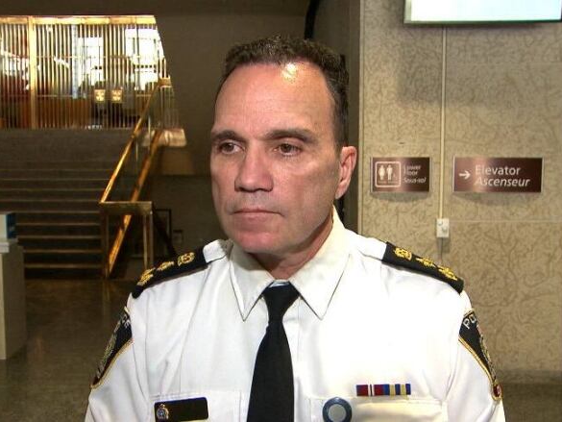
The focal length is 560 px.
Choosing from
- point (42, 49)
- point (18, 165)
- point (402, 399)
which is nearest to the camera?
point (402, 399)

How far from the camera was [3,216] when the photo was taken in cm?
400

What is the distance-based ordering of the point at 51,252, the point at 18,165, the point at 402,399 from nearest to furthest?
1. the point at 402,399
2. the point at 51,252
3. the point at 18,165

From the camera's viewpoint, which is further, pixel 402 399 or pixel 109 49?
pixel 109 49

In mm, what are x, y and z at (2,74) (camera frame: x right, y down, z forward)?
(-5860, -2871, 11388)

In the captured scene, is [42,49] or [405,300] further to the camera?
[42,49]

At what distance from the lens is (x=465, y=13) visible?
121 inches

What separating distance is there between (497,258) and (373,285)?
2493 mm

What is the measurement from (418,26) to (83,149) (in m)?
7.51

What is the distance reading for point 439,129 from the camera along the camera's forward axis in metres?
3.26

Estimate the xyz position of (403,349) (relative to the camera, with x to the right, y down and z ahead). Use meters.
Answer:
(0.23, 0.25, 1.04)

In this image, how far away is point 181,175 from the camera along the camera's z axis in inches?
397

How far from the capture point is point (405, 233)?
10.8ft

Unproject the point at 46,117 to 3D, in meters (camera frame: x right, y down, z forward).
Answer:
(-4.94, -1.96, 11.46)

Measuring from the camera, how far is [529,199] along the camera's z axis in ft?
10.9

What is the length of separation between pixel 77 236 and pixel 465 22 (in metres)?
5.69

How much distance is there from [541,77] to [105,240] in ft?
16.7

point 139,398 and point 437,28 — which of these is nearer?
point 139,398

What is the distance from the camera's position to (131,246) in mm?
7311

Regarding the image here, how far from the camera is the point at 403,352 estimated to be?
1039mm

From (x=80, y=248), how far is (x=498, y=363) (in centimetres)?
540

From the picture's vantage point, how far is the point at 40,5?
5474mm

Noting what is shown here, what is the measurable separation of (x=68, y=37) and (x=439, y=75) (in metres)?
10.2
